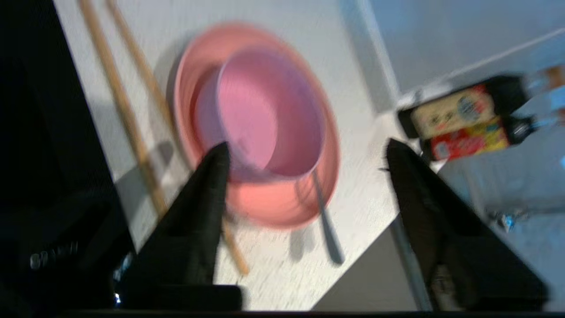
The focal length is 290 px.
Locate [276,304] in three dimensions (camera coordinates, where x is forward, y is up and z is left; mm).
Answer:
(229, -113, 4)

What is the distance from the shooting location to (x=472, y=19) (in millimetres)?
357

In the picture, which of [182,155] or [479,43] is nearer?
[182,155]

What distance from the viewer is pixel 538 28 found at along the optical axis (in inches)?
12.59

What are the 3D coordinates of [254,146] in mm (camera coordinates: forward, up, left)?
(247, 14, 24)

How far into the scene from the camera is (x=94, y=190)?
166mm

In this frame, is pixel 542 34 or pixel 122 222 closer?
pixel 122 222

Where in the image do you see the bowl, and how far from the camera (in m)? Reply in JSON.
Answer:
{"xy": [269, 110], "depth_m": 0.264}

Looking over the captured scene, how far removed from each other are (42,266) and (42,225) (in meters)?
0.020

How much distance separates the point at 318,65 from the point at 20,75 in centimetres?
27.2

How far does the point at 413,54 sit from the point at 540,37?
0.139 m

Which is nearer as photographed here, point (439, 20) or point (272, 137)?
point (272, 137)

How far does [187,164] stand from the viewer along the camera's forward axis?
0.205 metres

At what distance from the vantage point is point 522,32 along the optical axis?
0.329 meters

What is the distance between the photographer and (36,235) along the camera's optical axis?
0.478ft

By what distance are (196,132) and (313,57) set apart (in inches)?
7.70

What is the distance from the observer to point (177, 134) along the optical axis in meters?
0.207

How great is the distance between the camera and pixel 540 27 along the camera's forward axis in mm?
318
